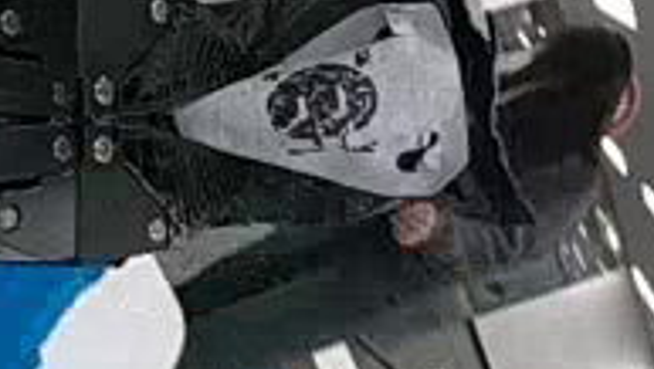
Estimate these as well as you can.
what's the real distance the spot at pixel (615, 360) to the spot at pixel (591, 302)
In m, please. ~0.81 m
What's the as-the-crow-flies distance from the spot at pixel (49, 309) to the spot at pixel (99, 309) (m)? ~0.19 m
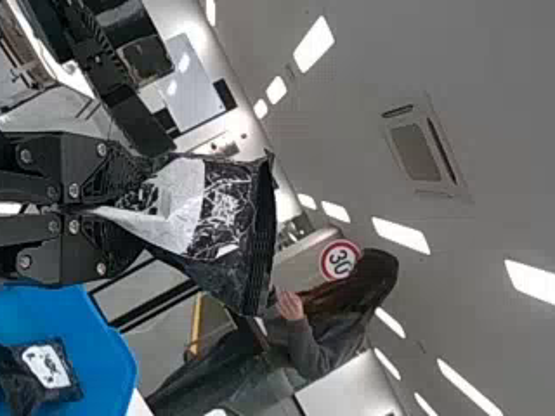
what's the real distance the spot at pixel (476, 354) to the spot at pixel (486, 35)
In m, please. ~3.47 m
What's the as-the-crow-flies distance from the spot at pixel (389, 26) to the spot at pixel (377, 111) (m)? ~0.90 m
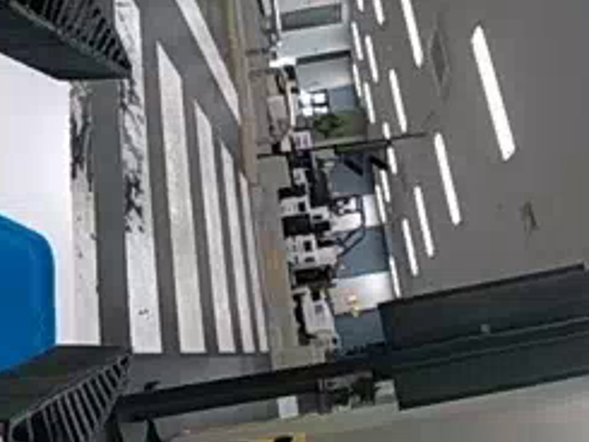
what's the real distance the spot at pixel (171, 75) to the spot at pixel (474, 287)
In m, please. ~3.13 m
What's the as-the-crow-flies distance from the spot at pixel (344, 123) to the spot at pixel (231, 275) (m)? ~6.33 m
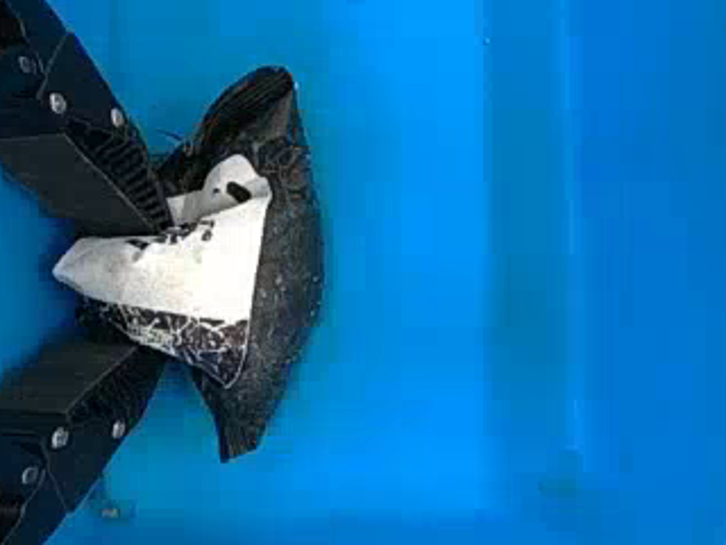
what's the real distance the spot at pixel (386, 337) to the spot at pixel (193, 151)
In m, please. ~0.09 m
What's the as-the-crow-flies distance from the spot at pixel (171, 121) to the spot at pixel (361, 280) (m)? ~0.09 m
